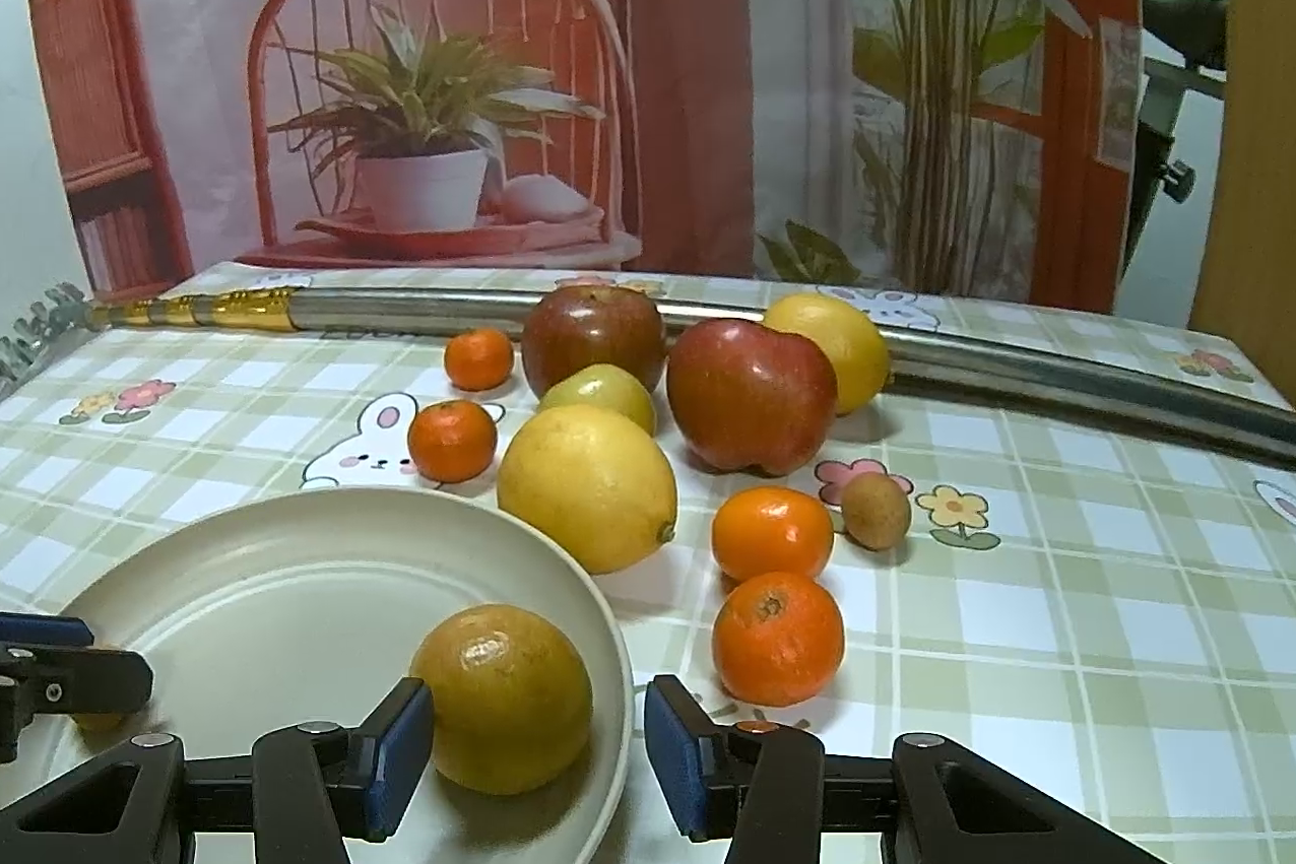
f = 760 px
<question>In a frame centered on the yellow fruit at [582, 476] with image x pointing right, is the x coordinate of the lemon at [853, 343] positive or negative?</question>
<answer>positive</answer>
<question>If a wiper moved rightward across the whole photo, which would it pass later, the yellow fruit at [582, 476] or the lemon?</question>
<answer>the lemon</answer>
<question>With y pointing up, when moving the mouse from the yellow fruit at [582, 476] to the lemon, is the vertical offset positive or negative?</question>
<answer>positive</answer>
